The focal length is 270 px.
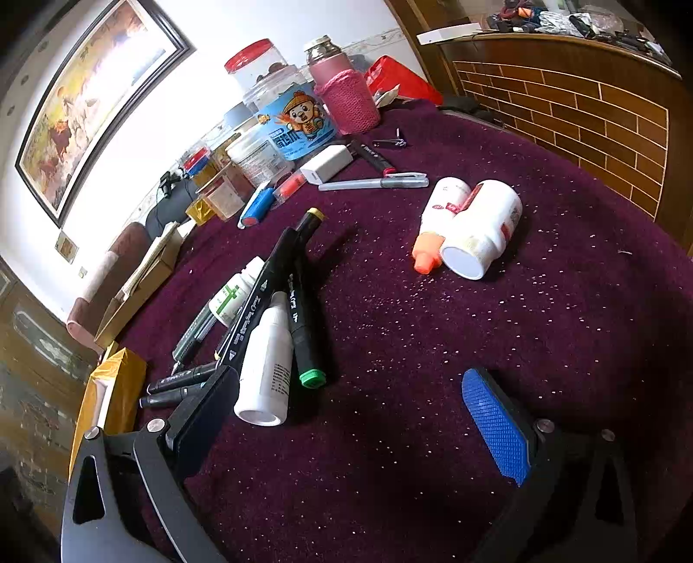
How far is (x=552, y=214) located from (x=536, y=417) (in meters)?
0.121

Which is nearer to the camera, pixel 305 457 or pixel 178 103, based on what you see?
pixel 305 457

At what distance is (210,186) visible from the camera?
374 mm

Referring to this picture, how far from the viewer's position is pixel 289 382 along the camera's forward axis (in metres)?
0.161

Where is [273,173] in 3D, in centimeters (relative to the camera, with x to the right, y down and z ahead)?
(-12.6, -20.4, 40.7)

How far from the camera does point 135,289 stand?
405 millimetres

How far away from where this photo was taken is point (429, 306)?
147mm

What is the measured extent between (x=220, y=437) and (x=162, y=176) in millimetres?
1881

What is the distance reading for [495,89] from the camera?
656 mm

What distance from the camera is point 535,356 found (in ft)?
0.330

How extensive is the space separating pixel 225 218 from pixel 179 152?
4.900 ft

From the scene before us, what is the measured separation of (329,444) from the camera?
12.4 cm

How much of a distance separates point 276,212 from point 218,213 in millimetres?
160

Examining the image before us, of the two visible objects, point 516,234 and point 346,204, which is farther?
point 346,204

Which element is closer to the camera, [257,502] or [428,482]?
[428,482]

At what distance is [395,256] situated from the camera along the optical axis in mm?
185

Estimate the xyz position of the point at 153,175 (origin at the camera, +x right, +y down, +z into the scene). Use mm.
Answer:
(-1355, -821, 1348)

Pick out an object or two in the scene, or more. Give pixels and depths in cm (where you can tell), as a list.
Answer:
- brick-patterned wooden wall [585, 113]
- pink-sleeved bottle [346, 95]: 32.6 cm
- green-capped marker [303, 325]: 16.5 cm
- white adapter [326, 162]: 30.4 cm
- white bottle [263, 363]: 14.2 cm
